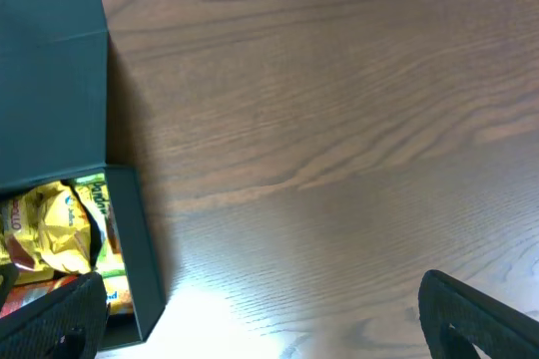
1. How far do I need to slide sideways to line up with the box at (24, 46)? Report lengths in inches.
left 11.0
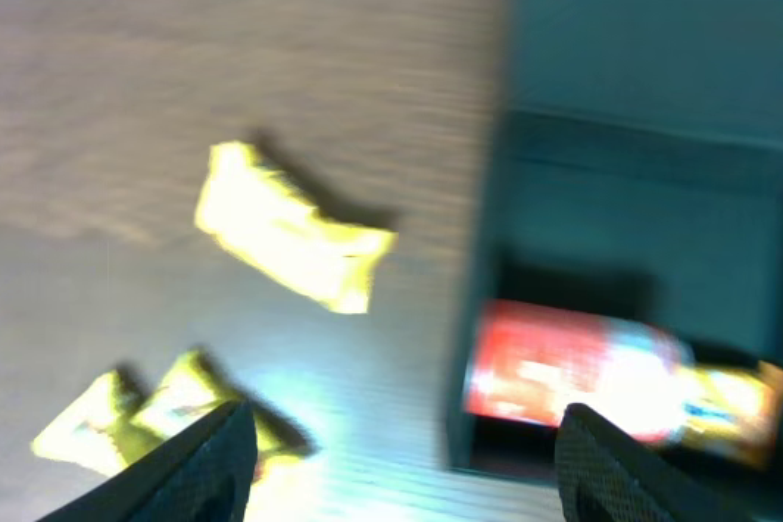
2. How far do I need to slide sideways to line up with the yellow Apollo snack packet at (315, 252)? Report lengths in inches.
left 2.0
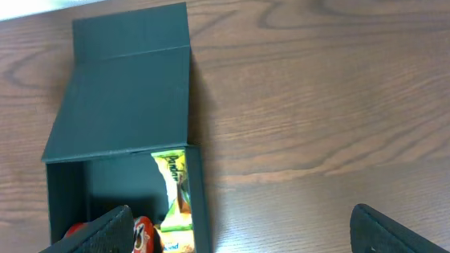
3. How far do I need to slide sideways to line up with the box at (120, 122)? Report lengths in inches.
left 6.5
